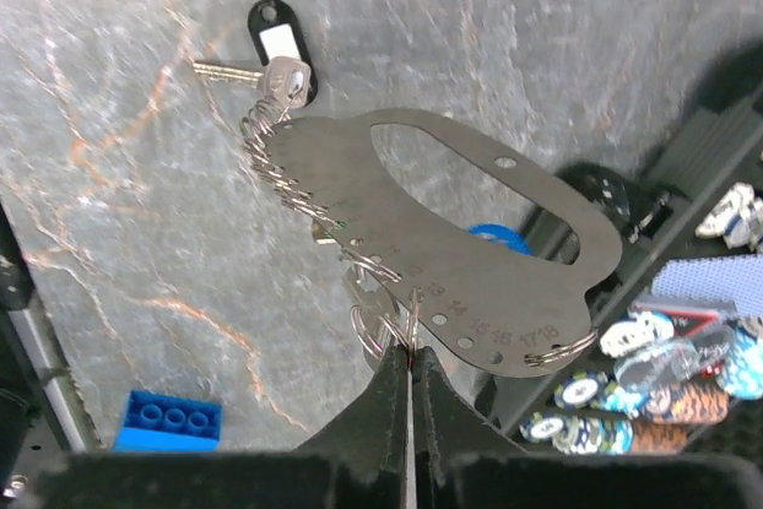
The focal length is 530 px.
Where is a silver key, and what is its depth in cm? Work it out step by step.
Location: (287, 72)
Edge pixels: (264, 74), (308, 88)
Size in pixels = √((308 − 264)² + (88 − 74)²) = 46 px
True size ≈ 2.1 cm
Depth = focal length × true size ÷ size in pixels = 530 × 2.1 ÷ 46 = 24.2 cm
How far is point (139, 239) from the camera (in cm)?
29.4
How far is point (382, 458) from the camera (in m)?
0.075
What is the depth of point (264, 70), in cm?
24.9
